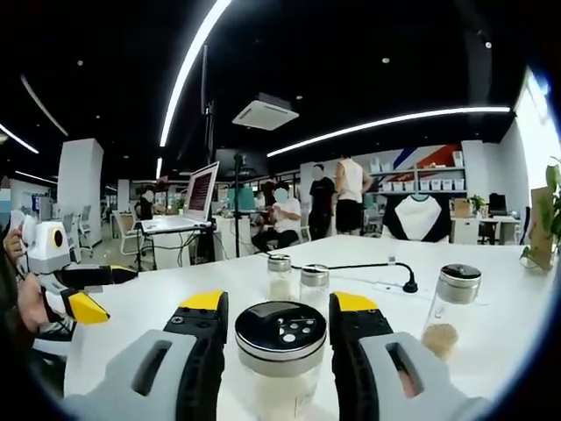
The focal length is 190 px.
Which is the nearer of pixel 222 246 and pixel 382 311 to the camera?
pixel 382 311

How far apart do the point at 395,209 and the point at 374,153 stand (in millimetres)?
4422

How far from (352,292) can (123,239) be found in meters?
2.531

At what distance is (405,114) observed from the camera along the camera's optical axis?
251.9 cm

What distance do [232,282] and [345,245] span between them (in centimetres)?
58.7

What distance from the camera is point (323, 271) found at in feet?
0.866

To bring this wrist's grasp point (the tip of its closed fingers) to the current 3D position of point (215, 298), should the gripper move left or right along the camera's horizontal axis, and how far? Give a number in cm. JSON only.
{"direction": "left", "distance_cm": 4.8}

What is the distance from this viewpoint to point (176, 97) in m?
1.898

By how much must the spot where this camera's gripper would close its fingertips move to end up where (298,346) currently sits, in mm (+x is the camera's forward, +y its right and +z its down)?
(-55, -2, 11)

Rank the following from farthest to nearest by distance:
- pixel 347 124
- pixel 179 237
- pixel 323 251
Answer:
1. pixel 347 124
2. pixel 179 237
3. pixel 323 251

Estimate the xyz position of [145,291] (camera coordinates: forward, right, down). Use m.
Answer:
(0.305, -0.298, 0.182)

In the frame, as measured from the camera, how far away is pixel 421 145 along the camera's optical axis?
3.476 meters

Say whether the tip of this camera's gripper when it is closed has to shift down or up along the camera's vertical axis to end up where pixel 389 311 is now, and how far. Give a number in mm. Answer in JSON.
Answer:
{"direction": "down", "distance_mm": 124}

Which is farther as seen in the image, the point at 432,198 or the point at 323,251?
the point at 432,198

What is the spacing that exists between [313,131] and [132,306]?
4359 mm

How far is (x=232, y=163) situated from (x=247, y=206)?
52.2cm

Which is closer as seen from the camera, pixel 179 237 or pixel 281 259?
pixel 281 259

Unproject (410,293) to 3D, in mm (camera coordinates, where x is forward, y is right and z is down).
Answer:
(289, 278, 175)

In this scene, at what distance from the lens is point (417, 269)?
1.325 ft

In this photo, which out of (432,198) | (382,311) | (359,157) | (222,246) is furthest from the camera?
(359,157)

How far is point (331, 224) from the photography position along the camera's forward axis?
10.577 ft

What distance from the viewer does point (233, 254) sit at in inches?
83.11

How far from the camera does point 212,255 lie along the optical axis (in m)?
0.836

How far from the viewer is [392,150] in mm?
4203

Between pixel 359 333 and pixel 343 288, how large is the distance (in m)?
0.359

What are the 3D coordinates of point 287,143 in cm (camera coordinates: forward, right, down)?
(466.2, 21.9, -175.6)

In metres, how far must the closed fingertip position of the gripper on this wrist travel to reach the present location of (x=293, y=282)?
0.322
